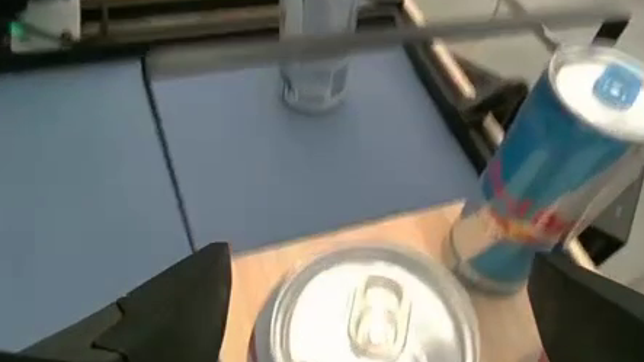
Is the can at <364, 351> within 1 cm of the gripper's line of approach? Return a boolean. False
